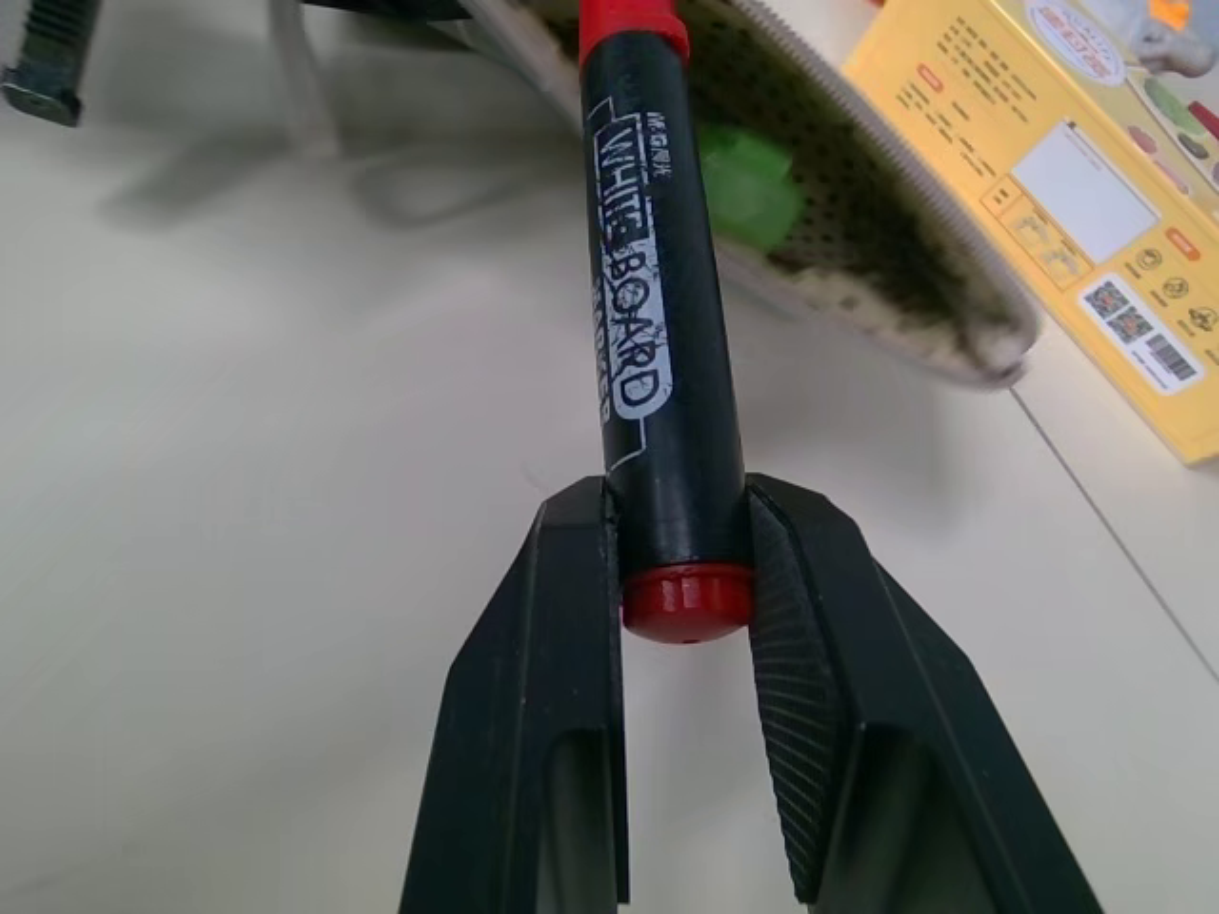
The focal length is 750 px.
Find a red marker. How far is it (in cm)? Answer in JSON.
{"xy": [642, 286], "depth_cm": 10.2}
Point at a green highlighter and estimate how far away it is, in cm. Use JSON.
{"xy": [743, 178], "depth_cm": 17.0}
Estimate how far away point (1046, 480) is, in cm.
24.9
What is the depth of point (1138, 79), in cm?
28.0
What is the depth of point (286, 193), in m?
0.19
